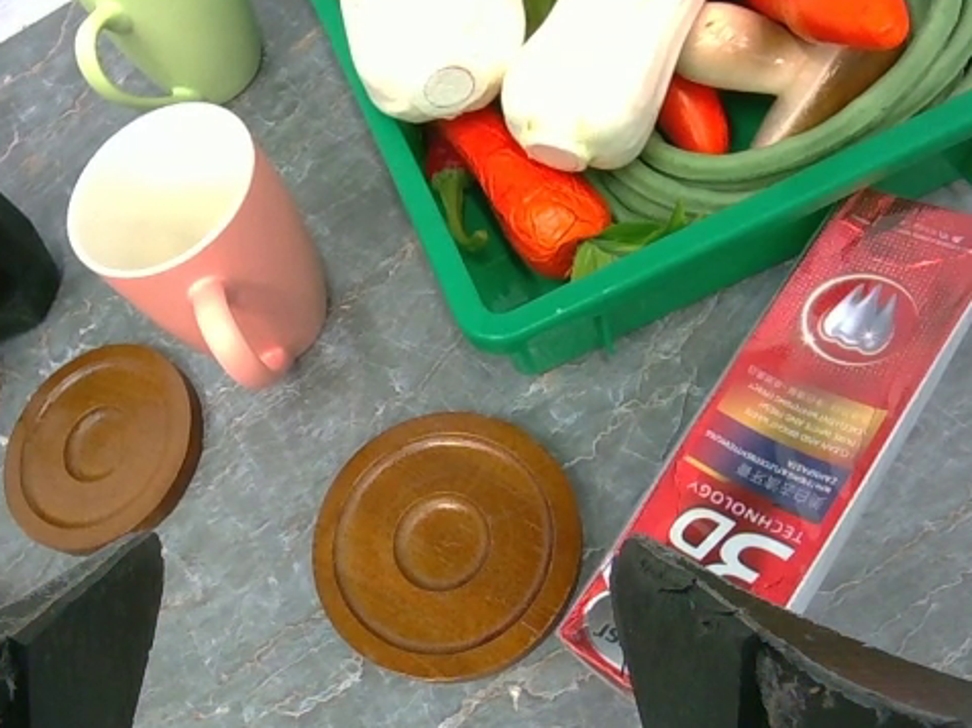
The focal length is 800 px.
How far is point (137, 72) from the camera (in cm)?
50.6
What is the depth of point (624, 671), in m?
0.253
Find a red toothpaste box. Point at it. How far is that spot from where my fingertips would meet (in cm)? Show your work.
Where the fingertips would meet: pixel (382, 556), depth ~ 14.9 cm
Red toothpaste box: pixel (826, 398), depth ~ 26.1 cm
Ahead = object depth - fingertip depth = 26.1 - 14.9 = 11.2 cm
Right of the fingertips ~ 14.4 cm
Down from the fingertips ~ -3.8 cm
Total distance = sqrt(ahead**2 + right**2 + down**2) = sqrt(11.2**2 + 14.4**2 + (-3.8)**2) = 18.6 cm
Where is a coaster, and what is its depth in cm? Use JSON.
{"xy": [449, 545], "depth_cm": 31.9}
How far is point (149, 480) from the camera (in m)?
0.375
